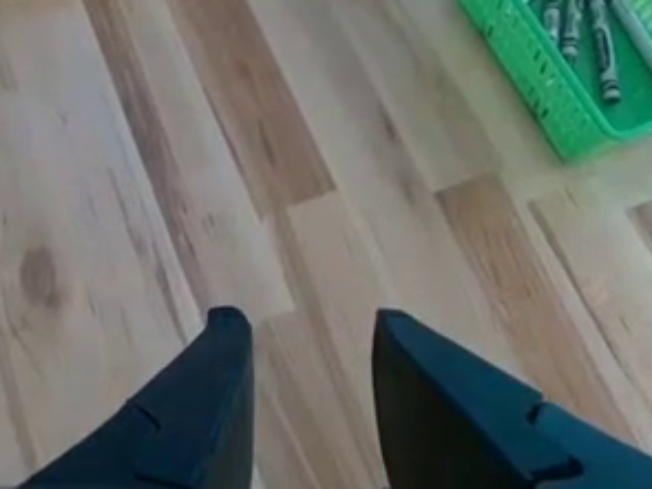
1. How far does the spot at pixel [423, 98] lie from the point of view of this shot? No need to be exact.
0.40 m.
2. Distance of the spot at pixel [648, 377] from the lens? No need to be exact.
0.36 m.
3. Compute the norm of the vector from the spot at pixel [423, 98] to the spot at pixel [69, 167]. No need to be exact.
0.19 m.
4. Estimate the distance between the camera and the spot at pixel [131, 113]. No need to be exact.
0.37 m.
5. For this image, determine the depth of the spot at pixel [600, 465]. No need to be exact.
0.07 m.
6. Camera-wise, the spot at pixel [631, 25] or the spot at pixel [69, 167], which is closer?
The spot at pixel [69, 167].
